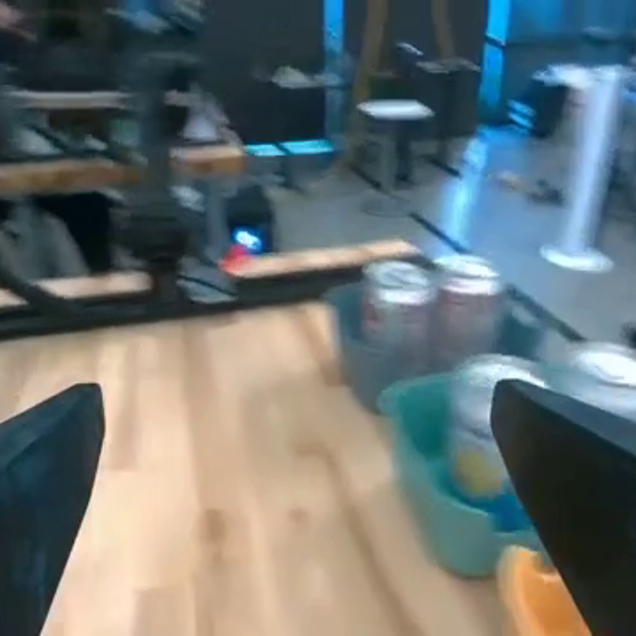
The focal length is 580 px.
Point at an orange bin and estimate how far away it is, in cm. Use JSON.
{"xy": [527, 589], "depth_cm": 31.9}
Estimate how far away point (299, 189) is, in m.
4.01
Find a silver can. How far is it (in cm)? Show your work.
Pixel: (479, 474)
Endpoints: (459, 489), (506, 358)
Apparent size = √((506 − 459)² + (489 − 358)²) = 139 px
Actual size ≈ 9.9 cm
Distance = focal length × actual size ÷ apparent size = 580 × 9.9 ÷ 139 = 41.3 cm
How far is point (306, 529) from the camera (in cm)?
44.5
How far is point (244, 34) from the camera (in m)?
3.61
